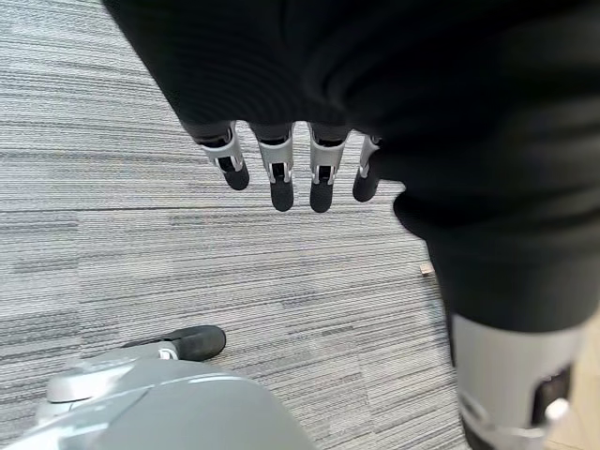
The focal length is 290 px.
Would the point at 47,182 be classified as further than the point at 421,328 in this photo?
No

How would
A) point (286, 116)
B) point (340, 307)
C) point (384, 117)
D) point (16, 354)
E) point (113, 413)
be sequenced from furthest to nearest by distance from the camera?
1. point (340, 307)
2. point (16, 354)
3. point (113, 413)
4. point (286, 116)
5. point (384, 117)

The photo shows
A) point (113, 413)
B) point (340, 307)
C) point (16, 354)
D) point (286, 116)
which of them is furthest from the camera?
point (340, 307)

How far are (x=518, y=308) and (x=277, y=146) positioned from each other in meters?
0.108

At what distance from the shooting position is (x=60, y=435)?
9.6cm

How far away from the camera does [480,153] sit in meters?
0.052

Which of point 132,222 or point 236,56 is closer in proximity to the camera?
point 236,56

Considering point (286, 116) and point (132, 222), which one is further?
point (132, 222)

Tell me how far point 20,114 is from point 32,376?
435 millimetres

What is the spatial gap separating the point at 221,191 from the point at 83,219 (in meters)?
0.235

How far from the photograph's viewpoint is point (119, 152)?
1.769 feet

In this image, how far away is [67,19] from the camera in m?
0.555

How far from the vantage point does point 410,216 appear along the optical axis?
70mm

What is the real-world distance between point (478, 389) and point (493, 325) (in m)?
0.023

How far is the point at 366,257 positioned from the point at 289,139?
580 mm

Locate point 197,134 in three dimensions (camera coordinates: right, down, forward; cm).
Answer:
(-3.7, -3.7, 10.1)

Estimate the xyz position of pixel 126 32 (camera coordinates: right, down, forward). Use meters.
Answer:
(-0.037, -0.043, 0.060)

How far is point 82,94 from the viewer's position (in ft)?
1.778

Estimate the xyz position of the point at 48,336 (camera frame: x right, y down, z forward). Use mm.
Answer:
(-408, 149, 464)

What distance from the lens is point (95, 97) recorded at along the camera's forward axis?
21.47 inches

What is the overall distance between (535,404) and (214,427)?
101 mm

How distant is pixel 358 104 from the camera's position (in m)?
0.063

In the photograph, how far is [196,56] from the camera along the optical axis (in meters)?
0.064
